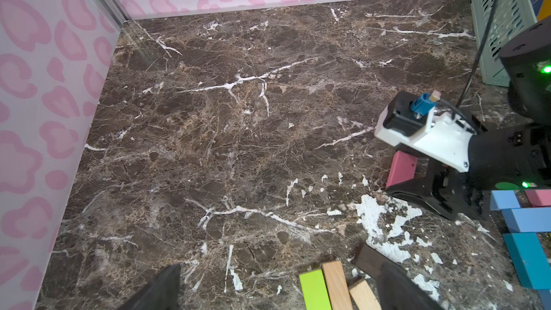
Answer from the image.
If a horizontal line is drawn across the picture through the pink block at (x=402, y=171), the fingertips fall below it.
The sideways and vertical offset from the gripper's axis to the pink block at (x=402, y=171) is 17.6 centimeters to the right and 6.3 centimeters down.
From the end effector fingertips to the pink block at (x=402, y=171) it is 27.0 centimeters.
